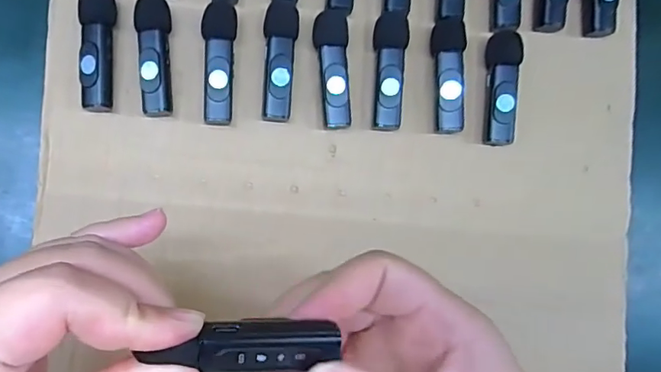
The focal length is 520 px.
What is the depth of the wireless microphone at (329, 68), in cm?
29.1
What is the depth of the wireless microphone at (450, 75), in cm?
29.7
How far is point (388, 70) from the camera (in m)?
0.287
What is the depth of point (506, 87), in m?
0.293
